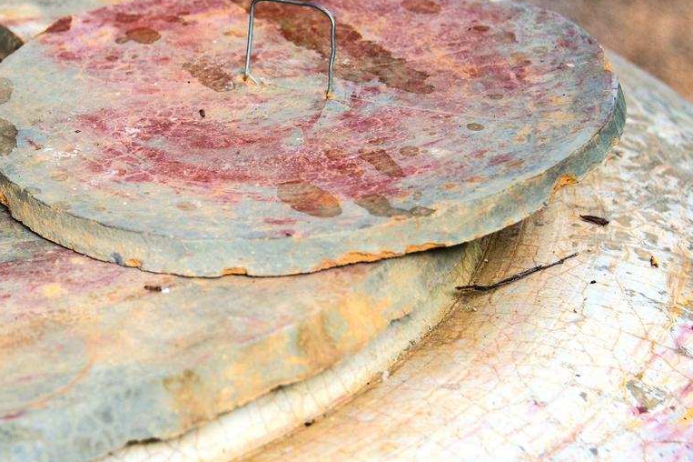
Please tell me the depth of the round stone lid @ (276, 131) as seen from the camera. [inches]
Approximately 52.3 in.
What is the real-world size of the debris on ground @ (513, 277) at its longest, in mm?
I'd guess 93 mm.
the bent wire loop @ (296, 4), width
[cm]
7.3 cm
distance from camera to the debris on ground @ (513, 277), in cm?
Roughly 130.9 cm.
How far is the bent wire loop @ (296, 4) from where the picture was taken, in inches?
55.1 in.
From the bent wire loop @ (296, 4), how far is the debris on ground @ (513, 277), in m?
About 0.283 m, straight-line.
